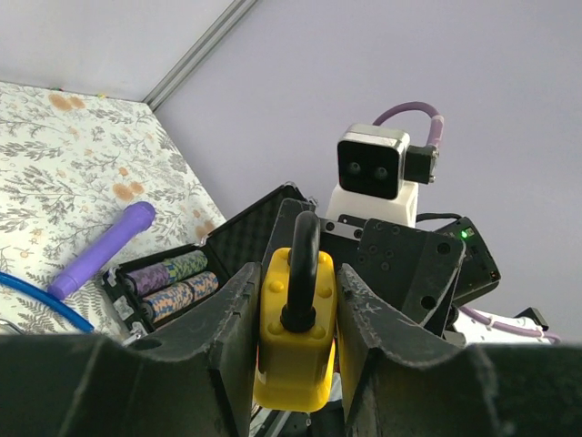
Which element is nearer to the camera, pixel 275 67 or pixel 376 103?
pixel 376 103

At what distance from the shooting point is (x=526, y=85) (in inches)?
27.68

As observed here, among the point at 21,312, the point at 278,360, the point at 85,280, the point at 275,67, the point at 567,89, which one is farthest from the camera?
the point at 275,67

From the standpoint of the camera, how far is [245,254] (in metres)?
0.747

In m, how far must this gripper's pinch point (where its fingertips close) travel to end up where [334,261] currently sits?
0.120

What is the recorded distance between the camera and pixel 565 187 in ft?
2.328

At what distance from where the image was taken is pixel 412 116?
0.783 m

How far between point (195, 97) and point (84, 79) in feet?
0.816

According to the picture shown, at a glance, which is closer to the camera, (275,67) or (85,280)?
(85,280)

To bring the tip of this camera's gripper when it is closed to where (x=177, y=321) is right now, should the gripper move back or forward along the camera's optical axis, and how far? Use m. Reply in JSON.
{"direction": "back", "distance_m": 0.059}

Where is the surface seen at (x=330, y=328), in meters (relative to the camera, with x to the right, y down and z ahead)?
(0.012, 0.034, 0.120)

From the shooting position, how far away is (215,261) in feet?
2.415

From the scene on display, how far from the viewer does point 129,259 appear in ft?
2.086

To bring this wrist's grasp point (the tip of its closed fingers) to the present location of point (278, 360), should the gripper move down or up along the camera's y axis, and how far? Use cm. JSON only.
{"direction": "down", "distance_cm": 2.4}

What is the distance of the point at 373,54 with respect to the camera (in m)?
0.793

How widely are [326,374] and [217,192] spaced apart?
878 millimetres

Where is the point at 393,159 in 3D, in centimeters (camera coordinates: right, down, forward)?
(6.3, -3.6, 23.7)

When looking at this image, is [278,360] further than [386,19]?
No

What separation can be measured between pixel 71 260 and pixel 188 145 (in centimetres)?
49.2

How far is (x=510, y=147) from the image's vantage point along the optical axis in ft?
2.398

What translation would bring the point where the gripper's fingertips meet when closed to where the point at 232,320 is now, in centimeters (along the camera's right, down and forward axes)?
(-1.6, 0.4, -5.7)

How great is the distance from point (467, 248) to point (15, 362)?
29.8 centimetres

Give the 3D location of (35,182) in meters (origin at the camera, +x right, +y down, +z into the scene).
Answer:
(-0.375, -0.053, 0.582)

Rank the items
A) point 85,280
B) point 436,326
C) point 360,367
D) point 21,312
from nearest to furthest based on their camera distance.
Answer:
point 360,367
point 436,326
point 21,312
point 85,280

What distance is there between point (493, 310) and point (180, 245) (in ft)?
2.104

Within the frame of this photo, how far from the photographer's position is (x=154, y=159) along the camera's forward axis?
0.852 metres

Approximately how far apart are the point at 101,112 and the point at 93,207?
0.263 meters
